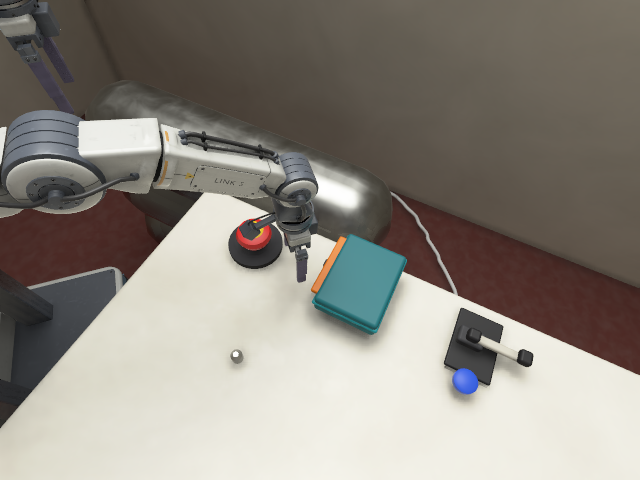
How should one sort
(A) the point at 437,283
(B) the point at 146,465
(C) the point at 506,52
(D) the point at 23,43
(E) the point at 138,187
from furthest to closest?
(A) the point at 437,283, (C) the point at 506,52, (B) the point at 146,465, (D) the point at 23,43, (E) the point at 138,187

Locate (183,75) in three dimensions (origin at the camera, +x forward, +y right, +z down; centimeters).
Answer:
(192.8, -70.3, -84.7)

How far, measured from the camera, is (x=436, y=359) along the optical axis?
2.383ft

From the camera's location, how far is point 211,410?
2.171 feet

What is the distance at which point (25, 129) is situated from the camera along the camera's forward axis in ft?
1.255

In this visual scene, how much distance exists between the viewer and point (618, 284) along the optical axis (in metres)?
1.654

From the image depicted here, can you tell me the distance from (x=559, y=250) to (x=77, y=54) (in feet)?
8.321

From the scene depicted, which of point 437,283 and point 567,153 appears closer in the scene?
point 567,153

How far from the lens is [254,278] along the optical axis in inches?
31.56

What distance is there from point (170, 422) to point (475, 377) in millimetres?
545

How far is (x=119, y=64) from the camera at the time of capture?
209.8cm

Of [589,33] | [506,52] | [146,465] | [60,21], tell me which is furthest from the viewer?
[60,21]

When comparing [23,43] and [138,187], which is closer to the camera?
[138,187]

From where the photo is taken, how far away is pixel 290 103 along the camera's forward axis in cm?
174.2

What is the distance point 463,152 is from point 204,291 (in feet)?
3.938

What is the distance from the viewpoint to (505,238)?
1759 mm

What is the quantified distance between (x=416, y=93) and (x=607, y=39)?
1.884 feet

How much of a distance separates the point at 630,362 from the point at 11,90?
2882 millimetres

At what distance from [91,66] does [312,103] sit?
4.193 feet

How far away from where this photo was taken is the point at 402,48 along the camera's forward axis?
4.291ft

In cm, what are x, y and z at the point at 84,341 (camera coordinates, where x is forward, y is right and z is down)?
(71.6, -45.0, 19.4)

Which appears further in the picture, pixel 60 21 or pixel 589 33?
pixel 60 21

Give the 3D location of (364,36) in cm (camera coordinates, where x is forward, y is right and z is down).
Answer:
(133.7, 15.9, -72.7)
